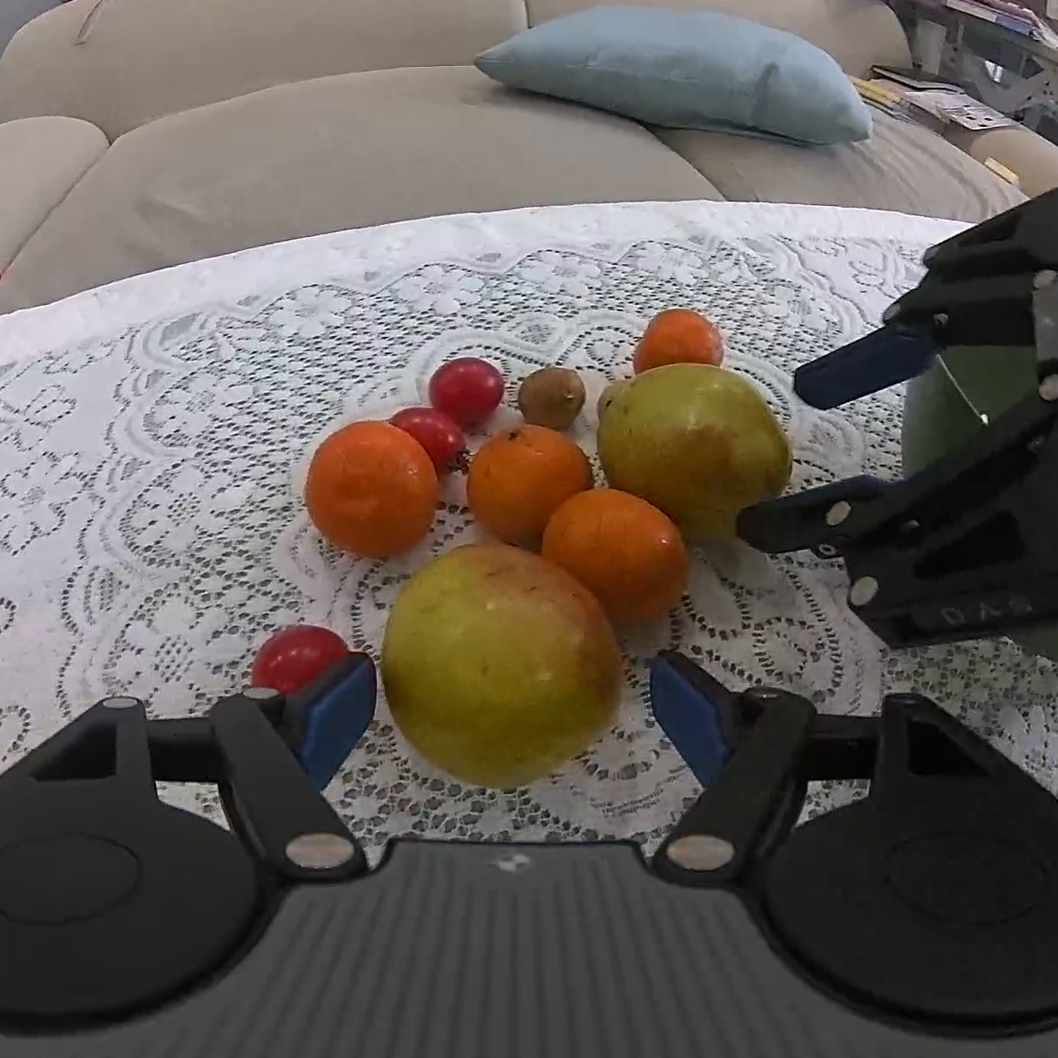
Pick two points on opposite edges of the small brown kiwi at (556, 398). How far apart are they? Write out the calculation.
Actual size ≈ 2.9 cm
Edges: (518, 389), (584, 405)
Size in the image = √((584 - 518)² + (405 - 389)²) = 68 px
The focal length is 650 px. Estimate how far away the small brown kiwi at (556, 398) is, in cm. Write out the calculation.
Distance = focal length × actual size / size in the image = 650 × 2.9 / 68 = 27.7 cm
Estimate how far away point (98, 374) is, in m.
0.315
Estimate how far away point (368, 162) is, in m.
0.518
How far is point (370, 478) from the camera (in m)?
0.211
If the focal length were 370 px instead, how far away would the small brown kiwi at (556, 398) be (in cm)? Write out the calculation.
Distance = focal length × actual size / size in the image = 370 × 2.9 / 68 = 15.8 cm
